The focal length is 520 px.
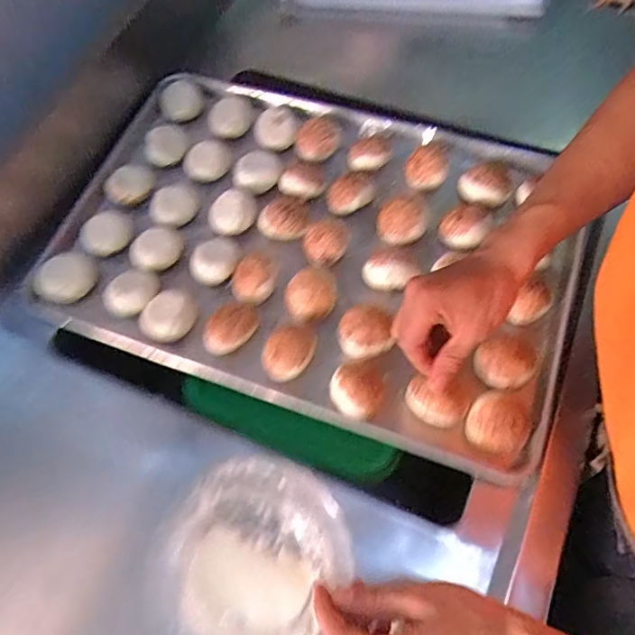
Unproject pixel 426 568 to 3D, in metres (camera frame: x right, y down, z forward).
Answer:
(0.105, 0.243, 0.507)

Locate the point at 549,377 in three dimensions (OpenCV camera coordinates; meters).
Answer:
(0.240, 0.062, 0.541)

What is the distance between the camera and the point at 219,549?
505 mm

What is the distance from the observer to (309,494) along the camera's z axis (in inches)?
20.14

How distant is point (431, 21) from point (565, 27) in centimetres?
22.4

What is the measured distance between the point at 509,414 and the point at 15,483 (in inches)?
22.68

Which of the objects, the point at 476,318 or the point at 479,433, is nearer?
the point at 476,318

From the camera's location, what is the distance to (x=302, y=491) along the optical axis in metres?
0.515

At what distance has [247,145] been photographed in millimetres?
729

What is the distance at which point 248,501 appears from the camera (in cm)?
51.8

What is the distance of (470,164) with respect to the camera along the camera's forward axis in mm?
686

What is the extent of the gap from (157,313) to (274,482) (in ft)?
0.747

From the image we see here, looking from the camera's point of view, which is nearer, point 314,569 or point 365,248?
point 314,569

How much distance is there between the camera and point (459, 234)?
24.43 inches

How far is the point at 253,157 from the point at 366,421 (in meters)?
0.393

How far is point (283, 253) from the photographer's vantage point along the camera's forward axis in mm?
647

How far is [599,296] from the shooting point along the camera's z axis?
0.449 m

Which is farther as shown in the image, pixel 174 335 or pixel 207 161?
pixel 207 161

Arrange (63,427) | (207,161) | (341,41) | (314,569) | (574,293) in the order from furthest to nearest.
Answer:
(341,41) > (207,161) > (63,427) > (574,293) > (314,569)

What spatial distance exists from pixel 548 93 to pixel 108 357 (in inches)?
32.71

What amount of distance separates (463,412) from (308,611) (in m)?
0.236

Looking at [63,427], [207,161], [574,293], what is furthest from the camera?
[207,161]

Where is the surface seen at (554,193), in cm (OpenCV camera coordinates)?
(19.9, -10.4, 44.0)
